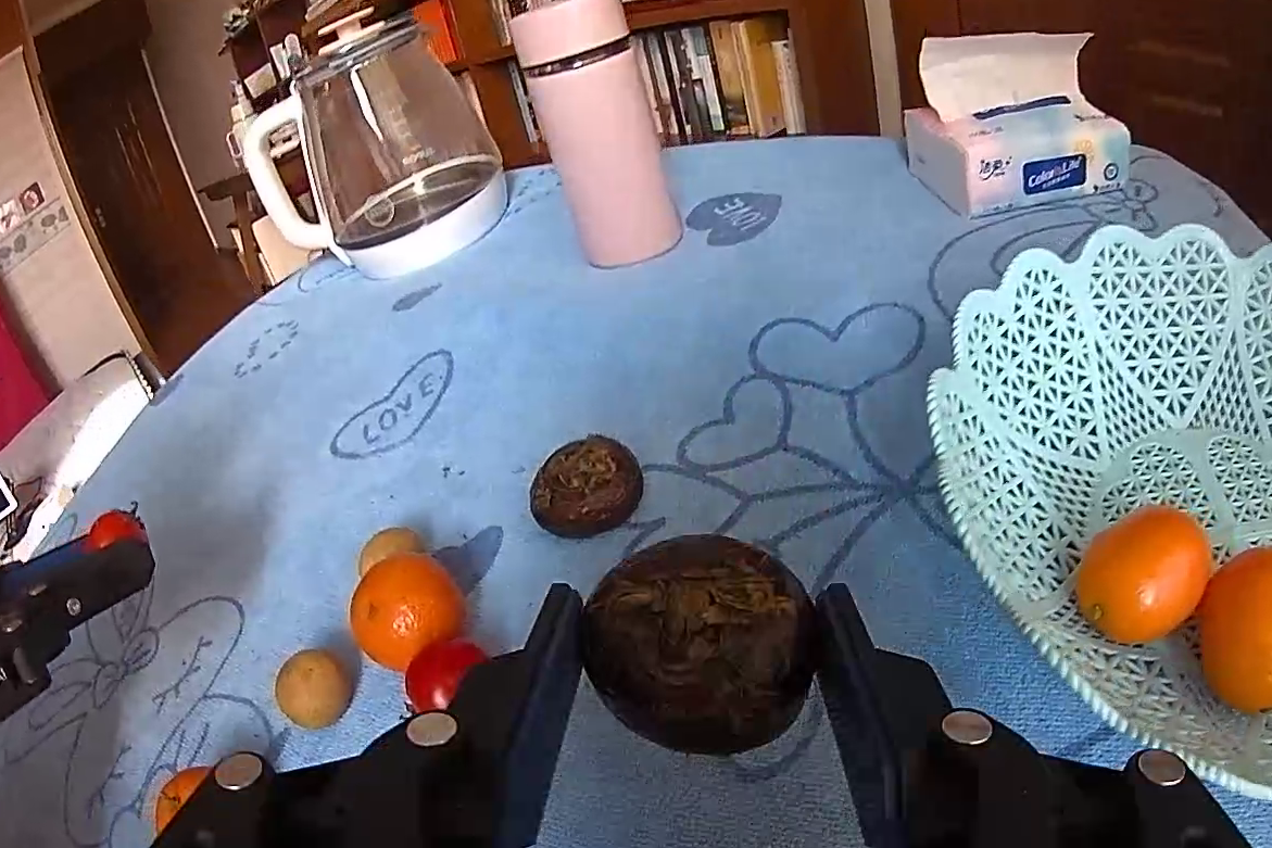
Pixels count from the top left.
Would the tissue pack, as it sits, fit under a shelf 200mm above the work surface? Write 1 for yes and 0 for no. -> 1
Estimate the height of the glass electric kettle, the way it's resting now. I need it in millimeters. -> 174mm.
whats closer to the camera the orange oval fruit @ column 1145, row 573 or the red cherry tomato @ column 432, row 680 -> The orange oval fruit.
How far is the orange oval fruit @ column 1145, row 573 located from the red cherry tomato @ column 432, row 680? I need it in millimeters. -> 193mm.
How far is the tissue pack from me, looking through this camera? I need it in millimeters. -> 334mm.
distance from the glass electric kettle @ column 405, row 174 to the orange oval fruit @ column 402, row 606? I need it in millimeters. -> 373mm.
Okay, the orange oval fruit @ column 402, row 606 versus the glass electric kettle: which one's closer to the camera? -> The orange oval fruit.
